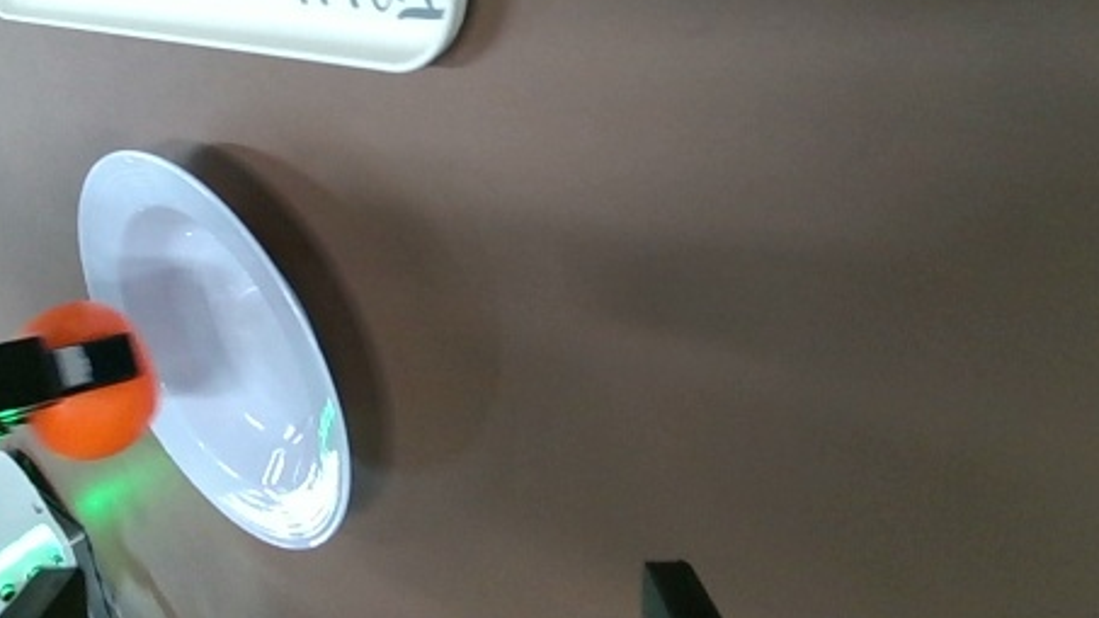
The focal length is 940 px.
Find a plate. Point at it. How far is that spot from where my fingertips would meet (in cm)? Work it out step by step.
Where the fingertips would meet: pixel (368, 578), depth: about 16.4 cm
Plate: pixel (248, 420), depth: about 51.1 cm
Ahead = object depth - fingertip depth = 51.1 - 16.4 = 34.7 cm
Right of the fingertips: about -8.8 cm
Down from the fingertips: about 4.0 cm
Distance = sqrt(ahead^2 + right^2 + down^2) = sqrt(34.7^2 + (-8.8)^2 + 4.0^2) = 36.0 cm
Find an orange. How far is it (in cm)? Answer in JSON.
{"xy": [103, 420], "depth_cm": 48.0}
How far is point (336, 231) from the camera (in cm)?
40.7
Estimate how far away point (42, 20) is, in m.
0.497
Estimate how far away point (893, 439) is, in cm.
25.8
